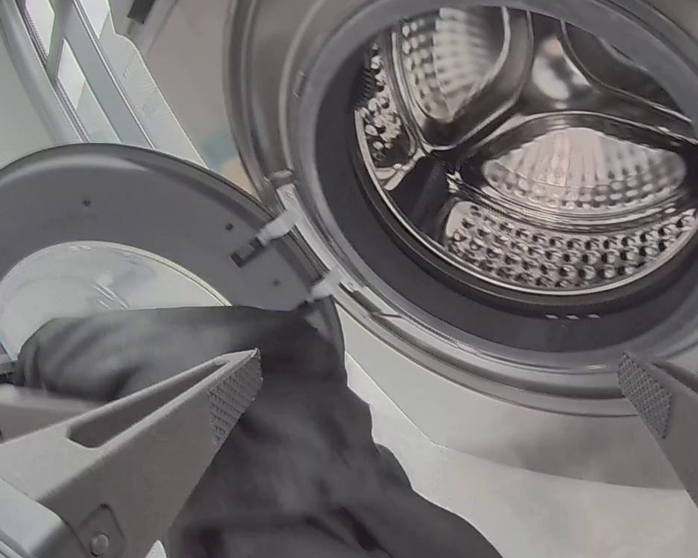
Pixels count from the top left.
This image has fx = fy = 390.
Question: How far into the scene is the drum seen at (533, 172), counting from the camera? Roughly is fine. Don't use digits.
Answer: Fifty centimetres

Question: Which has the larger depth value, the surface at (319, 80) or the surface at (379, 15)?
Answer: The surface at (319, 80)

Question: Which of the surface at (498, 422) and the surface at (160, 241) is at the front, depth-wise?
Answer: The surface at (160, 241)

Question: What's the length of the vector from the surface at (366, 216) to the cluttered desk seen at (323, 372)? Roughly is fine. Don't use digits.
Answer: Not in this picture

